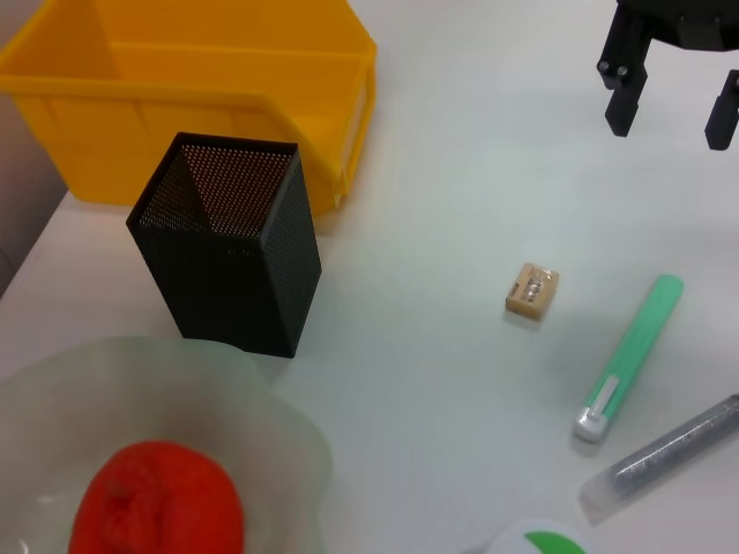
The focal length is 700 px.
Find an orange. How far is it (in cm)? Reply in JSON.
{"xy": [156, 508], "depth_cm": 30.5}
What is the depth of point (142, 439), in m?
0.386
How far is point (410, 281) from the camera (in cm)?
45.6
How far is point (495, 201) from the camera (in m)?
0.493
